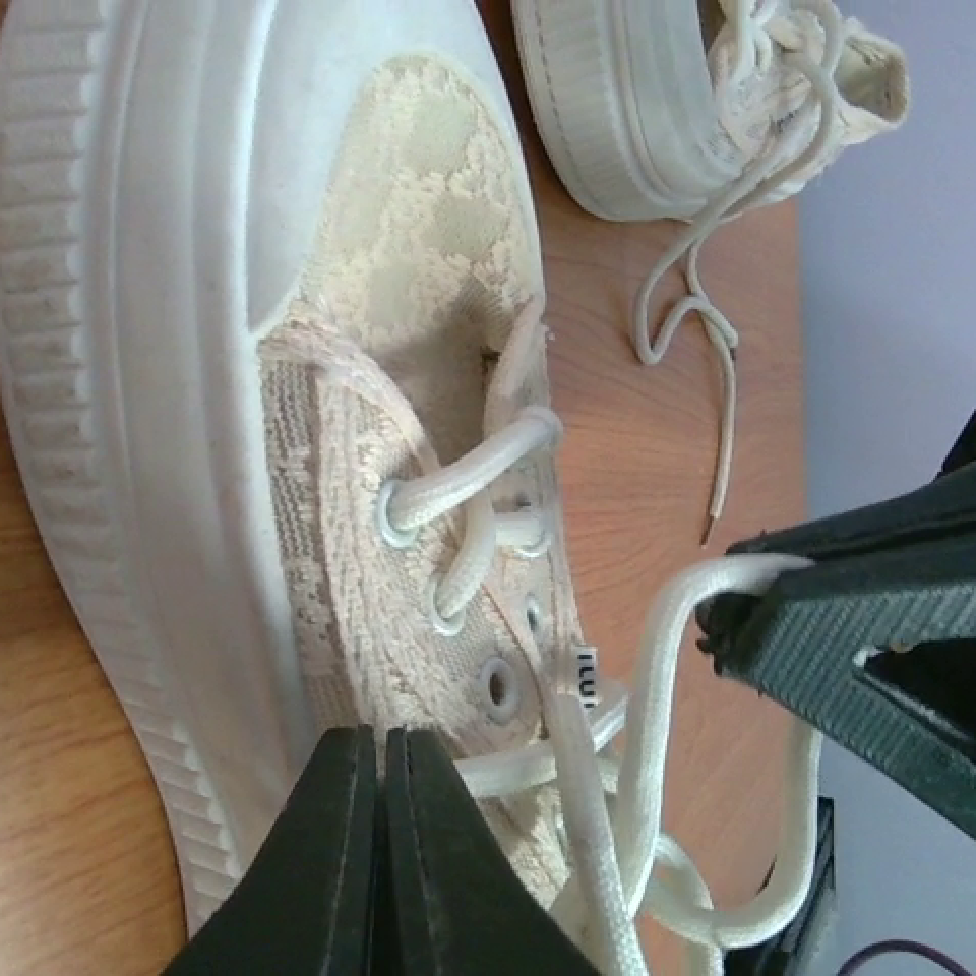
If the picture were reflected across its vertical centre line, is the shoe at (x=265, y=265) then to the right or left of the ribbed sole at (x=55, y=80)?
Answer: Left
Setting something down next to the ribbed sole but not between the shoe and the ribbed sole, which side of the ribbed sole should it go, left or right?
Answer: Left
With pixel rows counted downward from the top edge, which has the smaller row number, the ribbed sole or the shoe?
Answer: The ribbed sole
